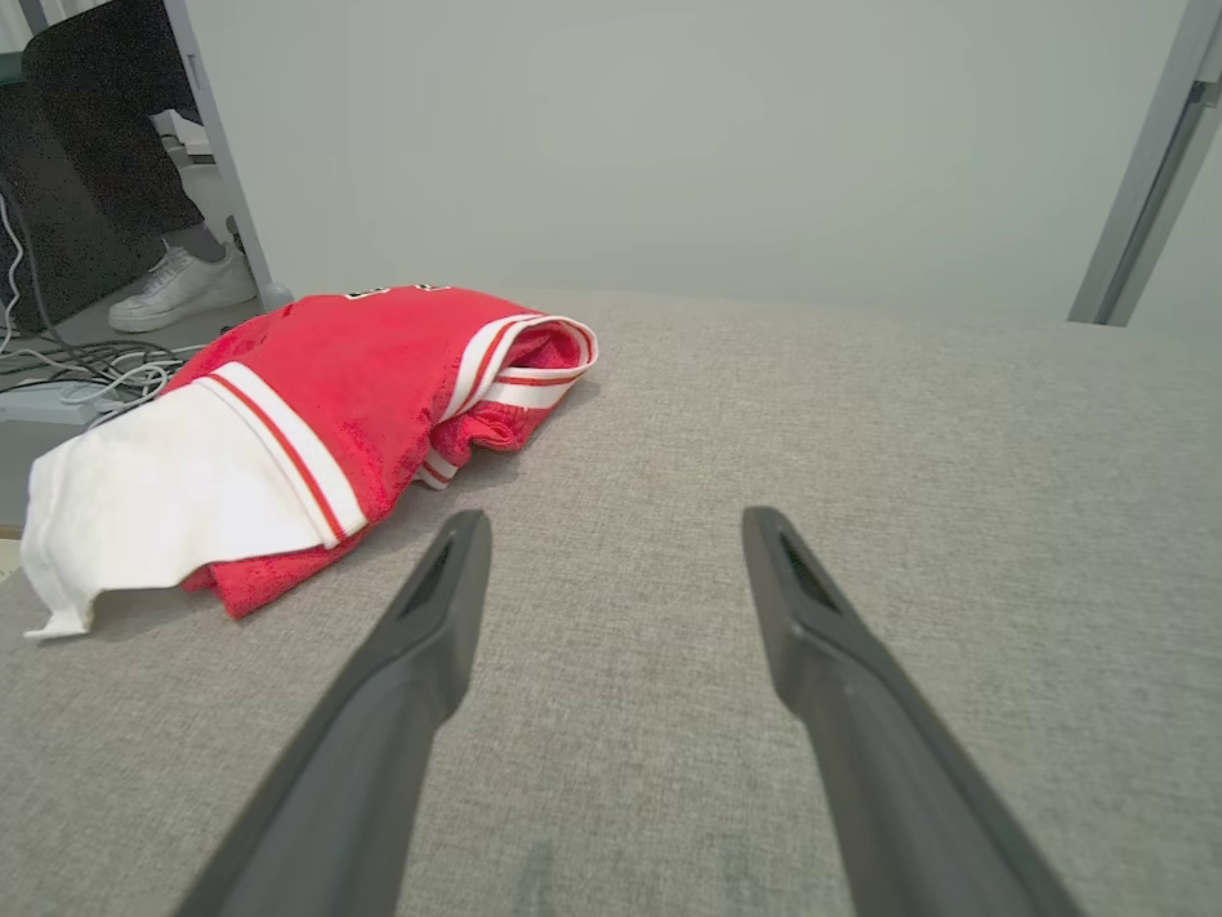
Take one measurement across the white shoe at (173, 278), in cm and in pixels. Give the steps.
Real size ≈ 13.5 cm
Edge pixels: (166, 253), (185, 316)
Apparent size = √((185 - 166)² + (316 - 253)²) = 66 px
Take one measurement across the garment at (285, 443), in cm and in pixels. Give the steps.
Real size ≈ 21.5 cm
Edge pixels: (40, 595), (512, 304)
Apparent size = √((512 - 40)² + (595 - 304)²) = 554 px
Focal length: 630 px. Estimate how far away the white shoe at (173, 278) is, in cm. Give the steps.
Depth = focal length · real size / apparent size = 630 · 13.5 / 66 = 128.9 cm
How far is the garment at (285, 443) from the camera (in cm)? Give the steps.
Depth = focal length · real size / apparent size = 630 · 21.5 / 554 = 24.4 cm
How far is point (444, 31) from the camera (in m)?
0.613
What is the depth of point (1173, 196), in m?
0.591
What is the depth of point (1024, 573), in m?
0.215
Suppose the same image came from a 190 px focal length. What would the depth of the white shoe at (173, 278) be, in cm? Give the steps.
Depth = focal length · real size / apparent size = 190 · 13.5 / 66 = 38.9 cm
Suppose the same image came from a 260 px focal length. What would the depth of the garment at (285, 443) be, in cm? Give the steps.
Depth = focal length · real size / apparent size = 260 · 21.5 / 554 = 10.1 cm
